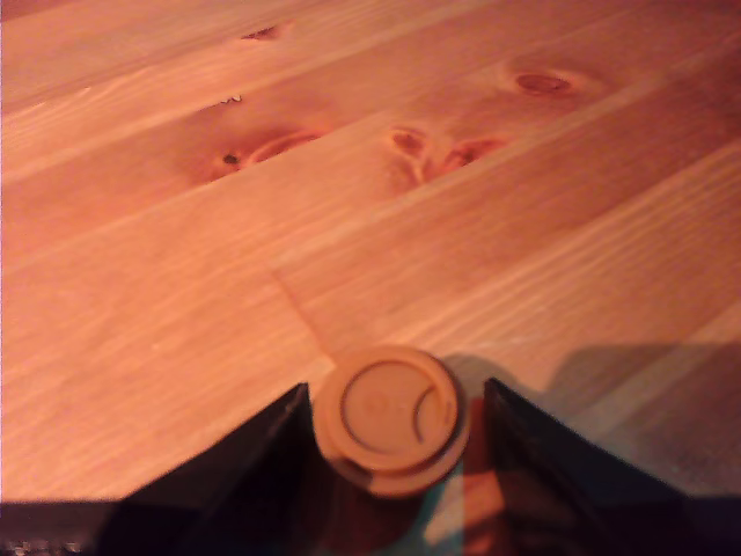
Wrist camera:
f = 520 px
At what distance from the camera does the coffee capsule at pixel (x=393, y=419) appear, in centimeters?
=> I'd say 10.2 centimeters.
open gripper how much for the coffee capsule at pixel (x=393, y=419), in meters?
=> Probably around 0.031 meters.
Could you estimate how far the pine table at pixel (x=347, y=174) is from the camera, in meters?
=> 0.193 meters.
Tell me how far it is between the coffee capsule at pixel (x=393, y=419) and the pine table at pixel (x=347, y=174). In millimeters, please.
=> Around 114 millimeters, point to point.
